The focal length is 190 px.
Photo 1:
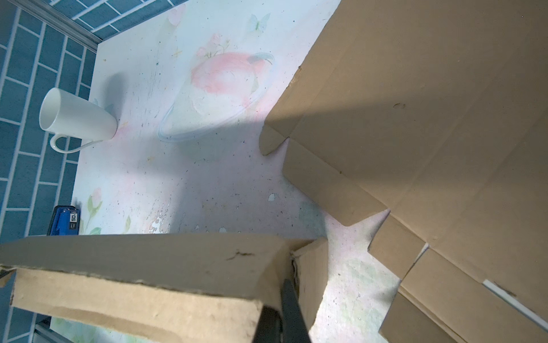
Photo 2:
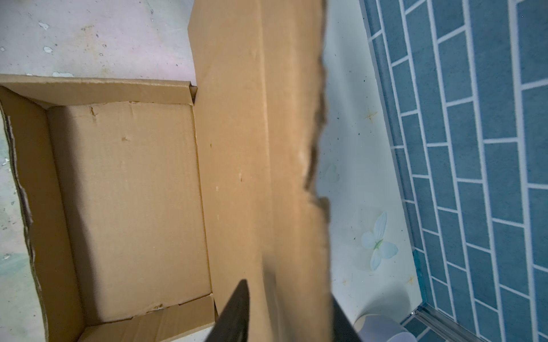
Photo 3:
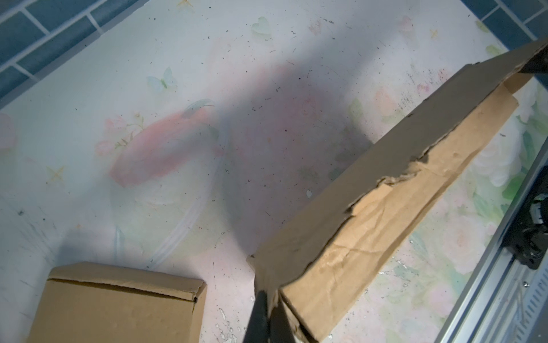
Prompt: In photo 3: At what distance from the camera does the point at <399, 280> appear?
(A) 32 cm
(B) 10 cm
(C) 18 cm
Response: A

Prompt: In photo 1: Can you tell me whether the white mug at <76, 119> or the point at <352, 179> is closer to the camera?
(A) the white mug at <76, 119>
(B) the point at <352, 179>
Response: B

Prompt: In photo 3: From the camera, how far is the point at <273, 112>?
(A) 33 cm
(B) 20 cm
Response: A

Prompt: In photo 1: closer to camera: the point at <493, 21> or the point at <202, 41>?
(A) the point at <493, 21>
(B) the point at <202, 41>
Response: A

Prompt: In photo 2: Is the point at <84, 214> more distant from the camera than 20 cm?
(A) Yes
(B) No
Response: A

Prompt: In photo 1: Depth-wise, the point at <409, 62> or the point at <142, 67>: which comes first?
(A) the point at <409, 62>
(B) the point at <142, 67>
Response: A

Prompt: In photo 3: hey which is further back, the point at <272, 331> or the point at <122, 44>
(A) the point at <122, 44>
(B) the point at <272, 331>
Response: A

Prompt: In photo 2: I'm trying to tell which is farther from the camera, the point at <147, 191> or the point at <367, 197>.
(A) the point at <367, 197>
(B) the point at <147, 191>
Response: A

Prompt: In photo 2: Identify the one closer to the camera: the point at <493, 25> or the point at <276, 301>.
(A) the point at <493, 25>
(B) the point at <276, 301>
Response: B

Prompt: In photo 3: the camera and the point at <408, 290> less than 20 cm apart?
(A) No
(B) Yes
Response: A

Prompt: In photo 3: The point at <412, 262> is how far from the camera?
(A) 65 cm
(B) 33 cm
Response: B

